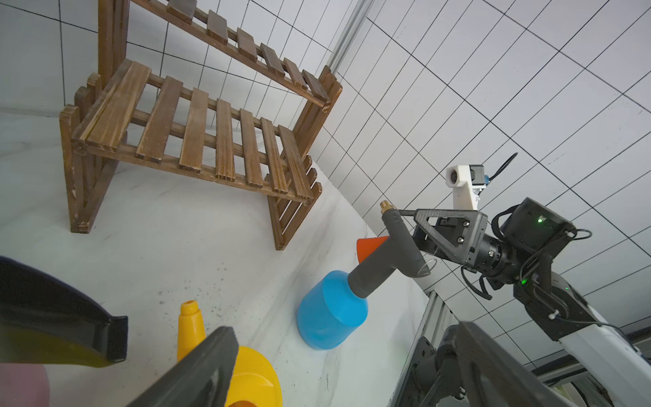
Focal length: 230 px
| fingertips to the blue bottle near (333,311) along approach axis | 0.17 metres |
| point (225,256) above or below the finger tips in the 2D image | above |
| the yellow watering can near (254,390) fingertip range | 0.16 metres |
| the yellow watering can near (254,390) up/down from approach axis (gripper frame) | 0.14 metres down |
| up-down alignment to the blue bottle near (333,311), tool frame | 0.20 metres down |
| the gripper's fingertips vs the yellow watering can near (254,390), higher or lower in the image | higher |
